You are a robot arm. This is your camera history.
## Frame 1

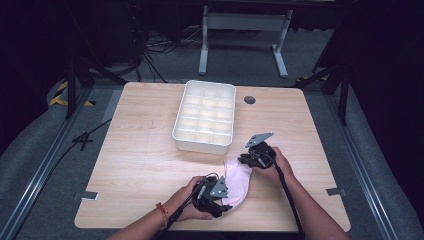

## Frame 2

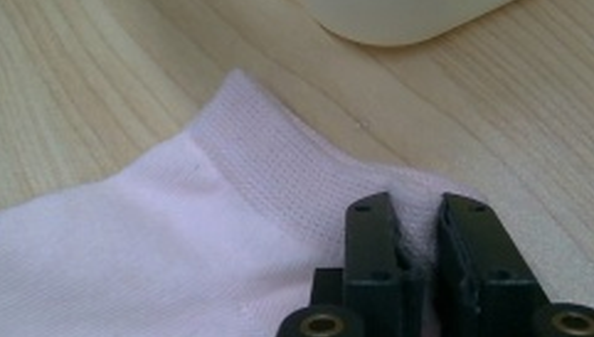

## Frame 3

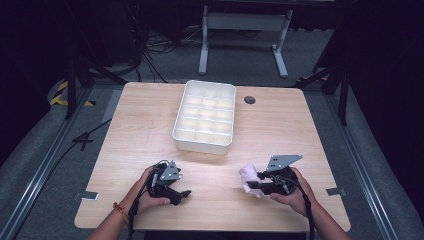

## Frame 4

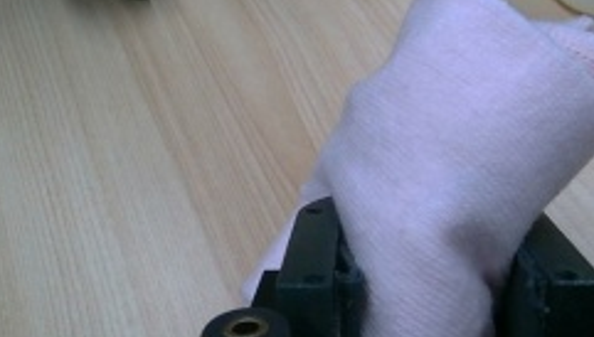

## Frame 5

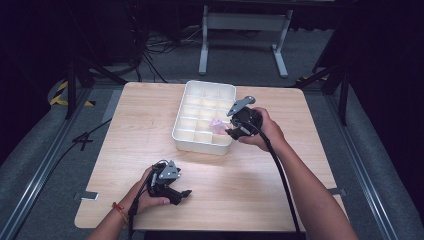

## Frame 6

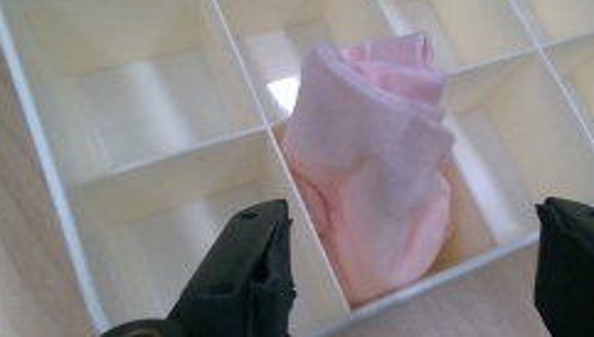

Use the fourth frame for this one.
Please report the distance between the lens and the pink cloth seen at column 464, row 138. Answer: approximately 7.2cm
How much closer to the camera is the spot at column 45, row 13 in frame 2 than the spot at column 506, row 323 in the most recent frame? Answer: 5.9cm
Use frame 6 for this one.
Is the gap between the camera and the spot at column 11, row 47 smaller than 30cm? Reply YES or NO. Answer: YES
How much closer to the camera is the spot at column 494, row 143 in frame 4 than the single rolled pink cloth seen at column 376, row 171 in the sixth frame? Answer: 8.8cm
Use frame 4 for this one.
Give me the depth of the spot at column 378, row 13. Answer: approximately 22.0cm
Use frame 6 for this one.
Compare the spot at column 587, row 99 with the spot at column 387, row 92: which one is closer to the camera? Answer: the spot at column 387, row 92
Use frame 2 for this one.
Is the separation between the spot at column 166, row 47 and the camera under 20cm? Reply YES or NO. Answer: YES
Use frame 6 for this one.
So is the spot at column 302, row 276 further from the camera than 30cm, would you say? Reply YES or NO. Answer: NO
